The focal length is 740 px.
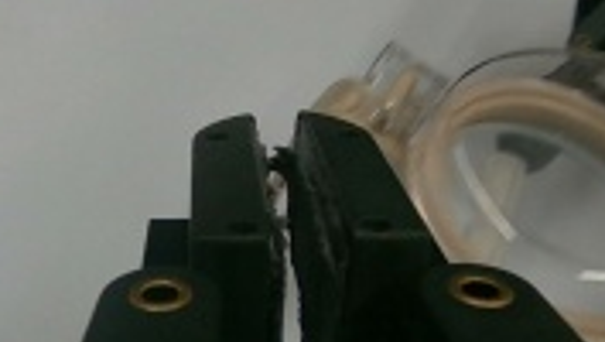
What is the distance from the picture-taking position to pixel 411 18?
0.38 metres

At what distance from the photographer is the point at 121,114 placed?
298 mm

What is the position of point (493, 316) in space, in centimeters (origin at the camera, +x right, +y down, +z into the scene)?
(1.8, 1.4, 7.3)

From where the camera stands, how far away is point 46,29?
317 millimetres

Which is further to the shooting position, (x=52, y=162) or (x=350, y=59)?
(x=350, y=59)

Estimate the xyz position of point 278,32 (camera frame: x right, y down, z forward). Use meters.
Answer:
(-0.012, -0.065, 0.353)

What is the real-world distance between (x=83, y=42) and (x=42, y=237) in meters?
0.10

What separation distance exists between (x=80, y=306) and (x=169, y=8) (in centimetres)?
15.9

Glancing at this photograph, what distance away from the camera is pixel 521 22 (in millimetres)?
402

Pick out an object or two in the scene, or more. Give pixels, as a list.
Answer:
- jar (593, 203)

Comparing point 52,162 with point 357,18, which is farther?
point 357,18

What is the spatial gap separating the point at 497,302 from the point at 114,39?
277mm

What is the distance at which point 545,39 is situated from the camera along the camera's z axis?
1.298ft

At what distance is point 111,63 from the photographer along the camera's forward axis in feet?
1.03

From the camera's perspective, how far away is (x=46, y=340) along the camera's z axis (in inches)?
9.13

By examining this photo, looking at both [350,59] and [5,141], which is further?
[350,59]

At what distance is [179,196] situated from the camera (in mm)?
281

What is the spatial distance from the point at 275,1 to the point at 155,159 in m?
0.12
